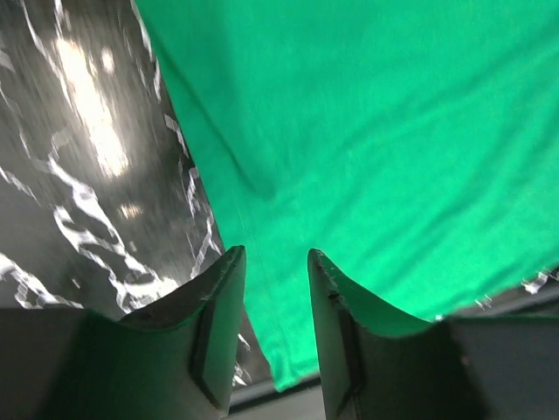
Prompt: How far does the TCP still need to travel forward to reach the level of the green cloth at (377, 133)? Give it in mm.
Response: 76 millimetres

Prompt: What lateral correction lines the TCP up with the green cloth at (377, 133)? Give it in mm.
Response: 56 millimetres to the right

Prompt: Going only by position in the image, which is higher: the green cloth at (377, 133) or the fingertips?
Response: the green cloth at (377, 133)

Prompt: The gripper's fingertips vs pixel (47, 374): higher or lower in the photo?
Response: higher

